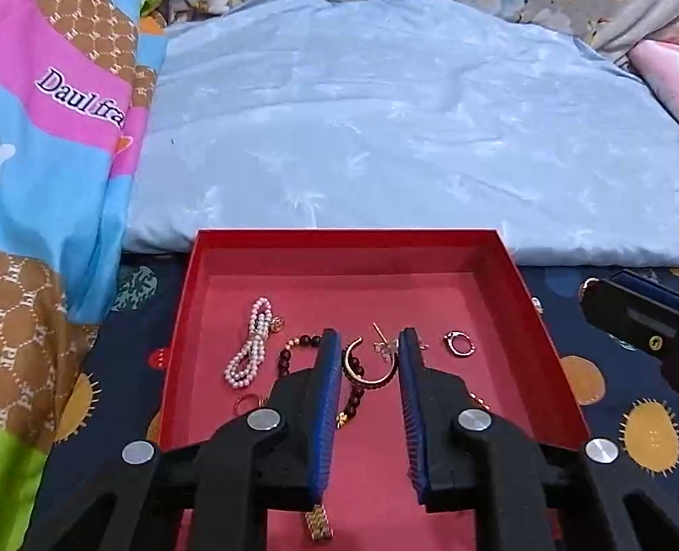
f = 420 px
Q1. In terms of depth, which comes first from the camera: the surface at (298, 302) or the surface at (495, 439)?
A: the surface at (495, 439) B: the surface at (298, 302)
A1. A: the surface at (495, 439)

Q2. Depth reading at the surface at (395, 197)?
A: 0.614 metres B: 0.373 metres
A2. B: 0.373 metres

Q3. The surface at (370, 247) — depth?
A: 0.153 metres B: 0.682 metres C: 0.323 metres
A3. C: 0.323 metres

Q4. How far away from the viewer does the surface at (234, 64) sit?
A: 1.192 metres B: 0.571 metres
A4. B: 0.571 metres

